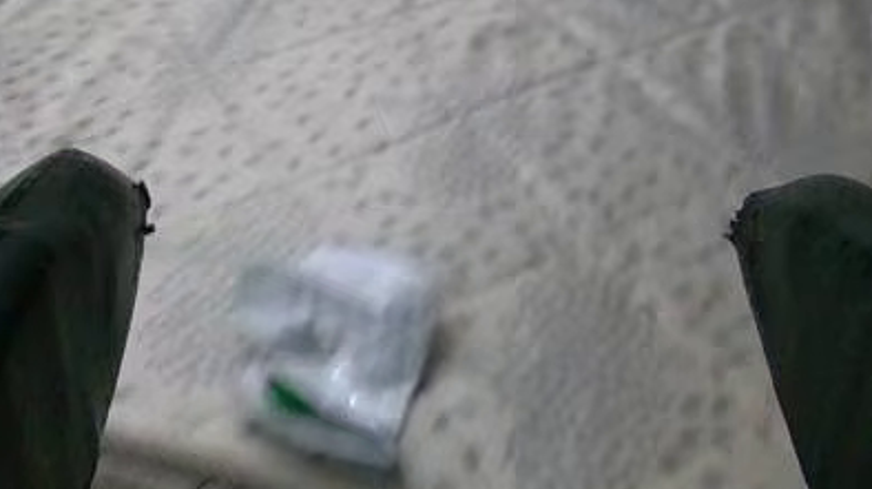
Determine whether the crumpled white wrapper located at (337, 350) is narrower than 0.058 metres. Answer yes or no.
No
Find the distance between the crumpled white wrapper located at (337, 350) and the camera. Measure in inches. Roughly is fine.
13
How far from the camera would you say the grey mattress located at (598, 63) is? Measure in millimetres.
481
